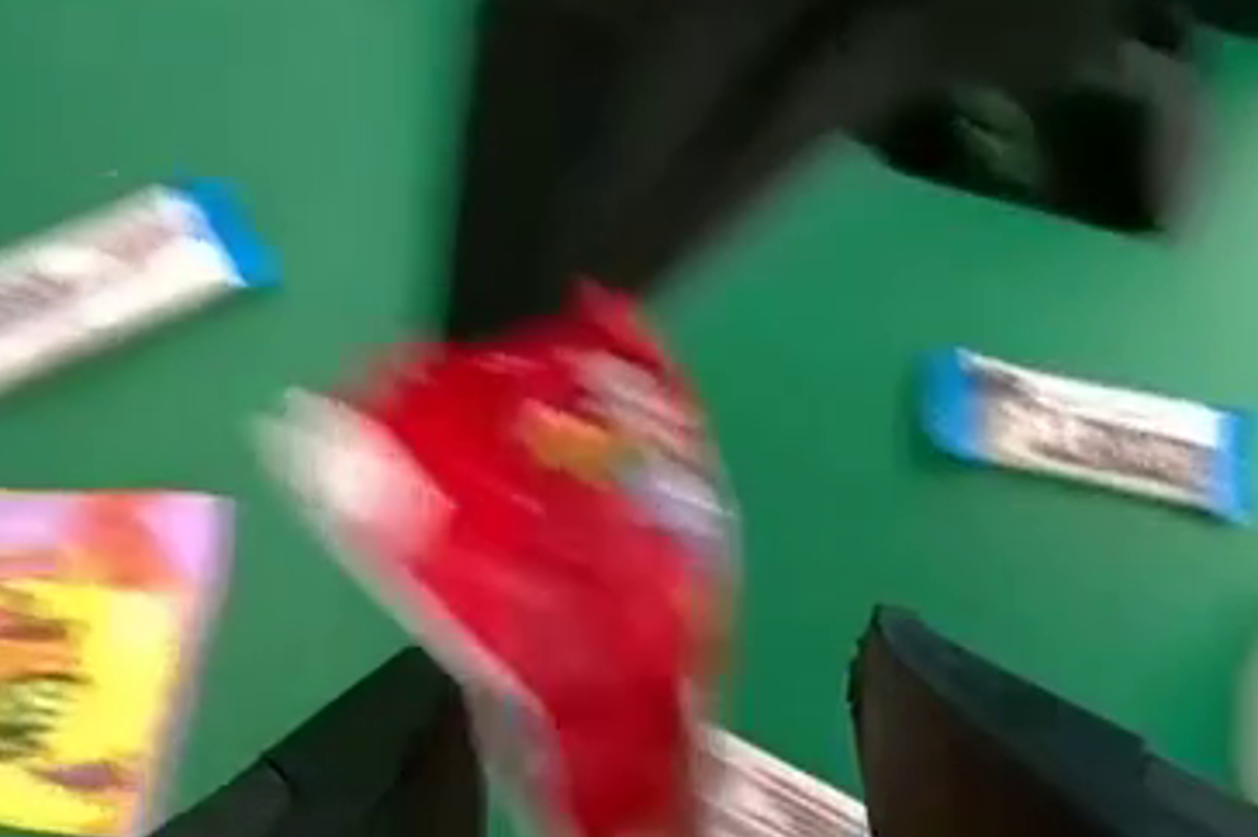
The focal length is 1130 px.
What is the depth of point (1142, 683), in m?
0.293
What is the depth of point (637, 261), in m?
0.110
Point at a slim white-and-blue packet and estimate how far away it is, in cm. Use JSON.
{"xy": [1138, 444], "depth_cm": 30.9}
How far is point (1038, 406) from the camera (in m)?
0.308
